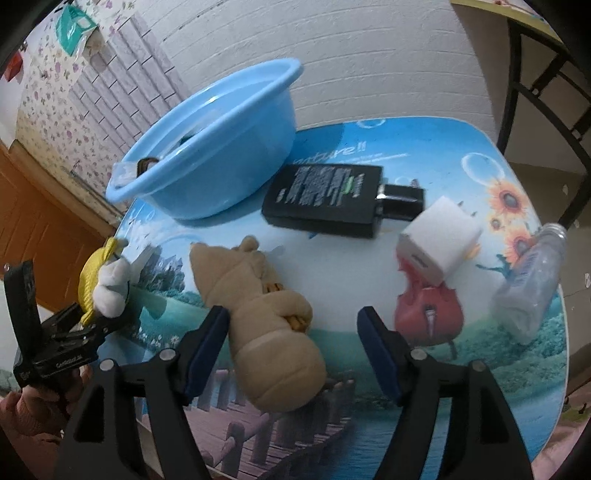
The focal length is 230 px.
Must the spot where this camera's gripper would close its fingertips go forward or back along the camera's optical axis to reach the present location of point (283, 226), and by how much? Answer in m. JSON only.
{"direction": "forward", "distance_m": 0.052}

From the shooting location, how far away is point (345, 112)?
645mm

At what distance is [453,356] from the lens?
9.5cm

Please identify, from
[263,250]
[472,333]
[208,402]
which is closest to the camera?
[472,333]

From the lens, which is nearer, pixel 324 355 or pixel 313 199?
pixel 324 355

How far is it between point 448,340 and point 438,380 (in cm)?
6.2

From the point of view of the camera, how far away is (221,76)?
562 mm

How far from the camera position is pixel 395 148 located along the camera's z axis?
0.195m

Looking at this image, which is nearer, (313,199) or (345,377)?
(345,377)

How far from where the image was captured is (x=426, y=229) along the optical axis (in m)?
0.116

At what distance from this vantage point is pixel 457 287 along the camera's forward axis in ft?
0.375

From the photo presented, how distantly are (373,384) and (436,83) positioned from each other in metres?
0.800

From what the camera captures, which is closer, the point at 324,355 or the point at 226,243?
the point at 324,355

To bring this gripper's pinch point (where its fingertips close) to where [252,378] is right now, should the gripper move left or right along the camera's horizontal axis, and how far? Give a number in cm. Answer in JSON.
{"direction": "left", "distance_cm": 1.8}

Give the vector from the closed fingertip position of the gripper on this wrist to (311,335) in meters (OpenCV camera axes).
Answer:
(0.010, 0.017, 0.004)

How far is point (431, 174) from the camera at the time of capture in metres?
0.165

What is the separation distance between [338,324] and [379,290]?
33mm

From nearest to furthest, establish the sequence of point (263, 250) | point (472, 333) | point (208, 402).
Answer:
point (472, 333)
point (208, 402)
point (263, 250)

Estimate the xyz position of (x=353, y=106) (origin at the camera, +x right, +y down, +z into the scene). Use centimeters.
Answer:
(19.9, -47.1, 61.9)

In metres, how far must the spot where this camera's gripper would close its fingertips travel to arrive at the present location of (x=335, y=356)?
0.037

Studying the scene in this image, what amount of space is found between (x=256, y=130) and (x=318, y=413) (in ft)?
0.657

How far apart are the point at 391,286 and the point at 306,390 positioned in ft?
0.270

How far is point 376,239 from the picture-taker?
0.152 m

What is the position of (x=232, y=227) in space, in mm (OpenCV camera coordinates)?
(-58, -21, 209)

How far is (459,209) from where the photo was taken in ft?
0.370

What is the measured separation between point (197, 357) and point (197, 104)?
35.3 cm

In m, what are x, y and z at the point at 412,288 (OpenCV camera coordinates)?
(0.074, 0.025, 0.126)
